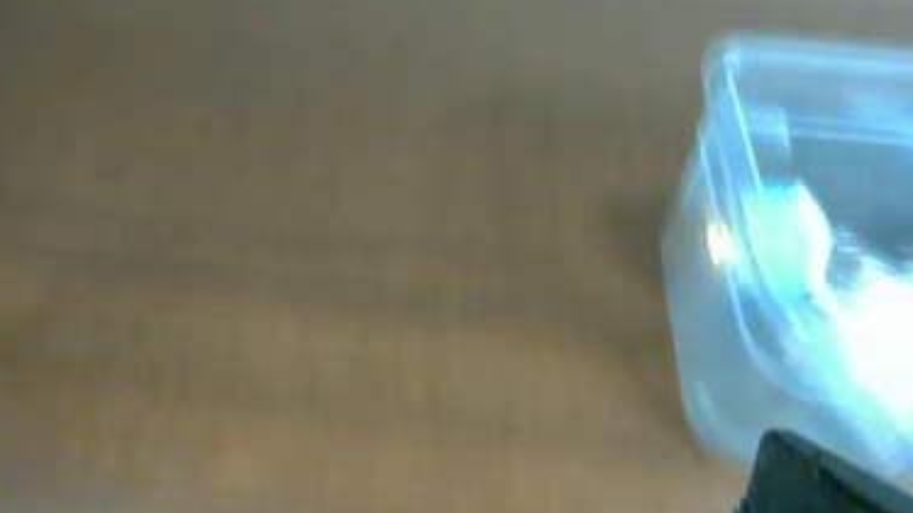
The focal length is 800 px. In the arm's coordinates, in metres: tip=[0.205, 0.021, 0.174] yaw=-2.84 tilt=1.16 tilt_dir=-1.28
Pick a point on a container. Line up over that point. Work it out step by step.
Container: pixel (887, 155)
Going straight down, the gripper lands: below the image
Offset right in the image ≈ 0.212 m
Offset up in the image ≈ 0.184 m
Image right, in the arm's axes = (cos(yaw), sin(yaw)) = (cos(-2.84), sin(-2.84)) = (-0.955, -0.297)
Image up, in the arm's axes = (-sin(yaw), cos(yaw)) = (0.297, -0.955)
Move = offset right × image right + offset up × image up = 0.212 × (-0.955, -0.297) + 0.184 × (0.297, -0.955) = (-0.148, -0.239) m
Target = tip + move = (0.205, 0.021) + (-0.148, -0.239) = (0.057, -0.218) m
Length of the move = √((-0.148)² + (-0.239)²) = 0.281 m
Lined up before the move (within 0.02 m)? 0.281 ≥ 0.02, so no
